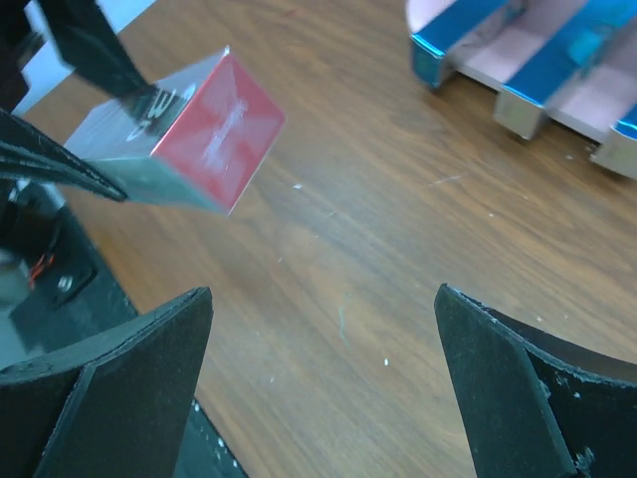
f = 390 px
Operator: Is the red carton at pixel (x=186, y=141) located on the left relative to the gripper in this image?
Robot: Yes.
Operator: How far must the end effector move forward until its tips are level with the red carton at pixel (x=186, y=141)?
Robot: 0.046m ahead.
